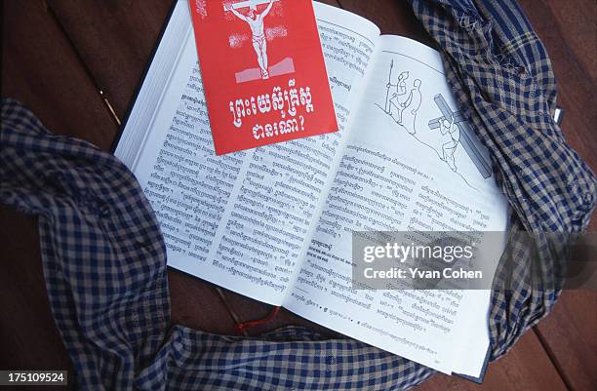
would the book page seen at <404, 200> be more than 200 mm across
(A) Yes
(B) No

B

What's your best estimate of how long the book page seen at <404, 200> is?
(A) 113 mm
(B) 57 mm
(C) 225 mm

C

